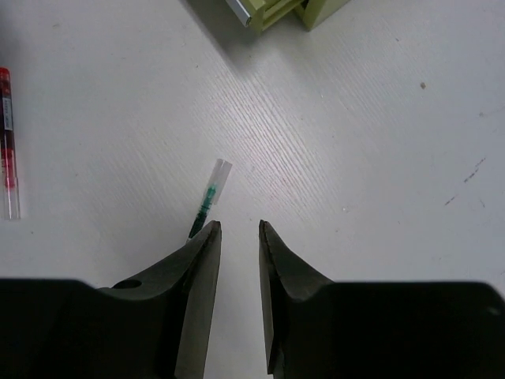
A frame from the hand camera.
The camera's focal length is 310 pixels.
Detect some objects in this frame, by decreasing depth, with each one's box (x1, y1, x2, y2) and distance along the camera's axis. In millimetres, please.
- green marker: [188, 159, 232, 241]; 309 mm
- red marker: [0, 68, 21, 220]; 287 mm

